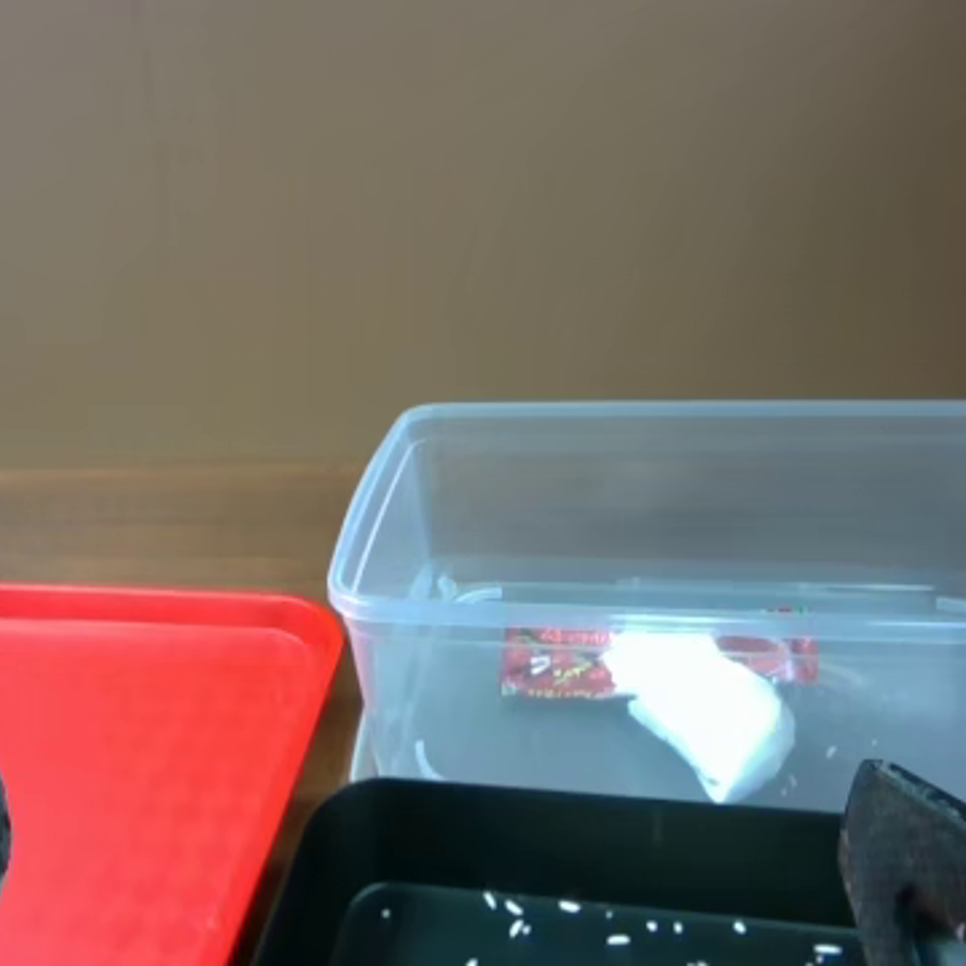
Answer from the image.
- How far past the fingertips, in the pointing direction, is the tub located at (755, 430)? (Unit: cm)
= 31.4
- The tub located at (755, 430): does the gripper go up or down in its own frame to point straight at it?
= down
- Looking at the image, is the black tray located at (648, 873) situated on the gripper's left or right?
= right
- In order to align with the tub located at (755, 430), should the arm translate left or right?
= right
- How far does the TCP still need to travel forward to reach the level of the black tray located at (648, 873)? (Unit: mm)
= 136
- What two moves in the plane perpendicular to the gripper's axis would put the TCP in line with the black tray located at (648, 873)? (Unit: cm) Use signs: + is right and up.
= [7.4, -16.6]
